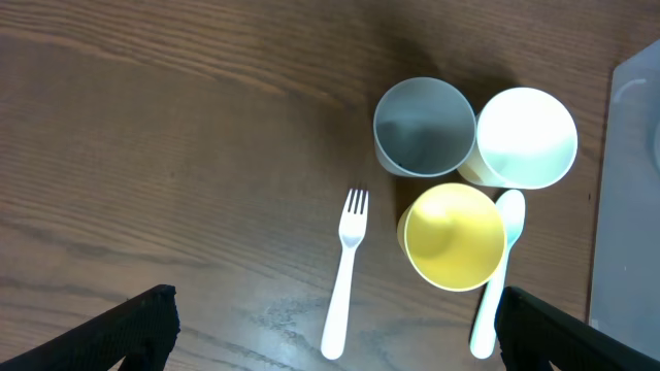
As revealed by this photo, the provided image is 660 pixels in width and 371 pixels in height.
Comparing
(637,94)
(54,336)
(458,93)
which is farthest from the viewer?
(54,336)

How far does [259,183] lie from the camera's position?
332 millimetres

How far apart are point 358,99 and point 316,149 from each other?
67 mm

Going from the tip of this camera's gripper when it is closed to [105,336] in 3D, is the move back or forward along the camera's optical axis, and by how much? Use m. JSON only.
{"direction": "back", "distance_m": 0.025}

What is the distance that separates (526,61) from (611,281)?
0.736 ft

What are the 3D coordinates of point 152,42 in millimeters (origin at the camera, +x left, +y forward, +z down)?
(190, 348, -150)

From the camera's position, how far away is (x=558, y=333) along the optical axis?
0.068 meters

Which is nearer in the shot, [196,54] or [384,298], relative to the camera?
[384,298]

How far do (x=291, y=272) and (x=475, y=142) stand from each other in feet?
0.661

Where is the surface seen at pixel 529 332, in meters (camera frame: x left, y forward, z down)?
(-0.045, 0.076, 0.033)

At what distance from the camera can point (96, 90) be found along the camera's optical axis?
13.54 inches

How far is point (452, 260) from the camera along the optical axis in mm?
290

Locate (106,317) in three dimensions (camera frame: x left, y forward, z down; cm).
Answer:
(5.0, 7.3, 2.9)

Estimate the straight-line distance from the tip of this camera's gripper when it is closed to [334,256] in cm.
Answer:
23.2

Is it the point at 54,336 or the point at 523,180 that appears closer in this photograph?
the point at 523,180

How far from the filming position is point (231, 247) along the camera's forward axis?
326 mm

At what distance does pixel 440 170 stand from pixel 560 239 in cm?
16.5

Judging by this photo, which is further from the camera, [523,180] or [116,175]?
[116,175]

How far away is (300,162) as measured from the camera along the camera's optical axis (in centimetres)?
33.4

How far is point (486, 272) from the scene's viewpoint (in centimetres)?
24.2

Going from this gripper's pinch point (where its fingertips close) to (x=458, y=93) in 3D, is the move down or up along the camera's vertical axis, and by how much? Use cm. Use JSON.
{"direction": "up", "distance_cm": 10.3}

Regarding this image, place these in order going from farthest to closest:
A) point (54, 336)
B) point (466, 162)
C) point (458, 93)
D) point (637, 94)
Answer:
point (54, 336) → point (637, 94) → point (466, 162) → point (458, 93)

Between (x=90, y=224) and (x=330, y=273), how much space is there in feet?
0.801

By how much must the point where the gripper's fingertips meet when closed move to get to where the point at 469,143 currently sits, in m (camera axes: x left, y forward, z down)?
(-0.103, 0.155, -0.065)

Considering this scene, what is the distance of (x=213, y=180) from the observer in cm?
33.3

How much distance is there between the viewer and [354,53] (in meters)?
0.345

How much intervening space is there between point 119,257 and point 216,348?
0.430 ft
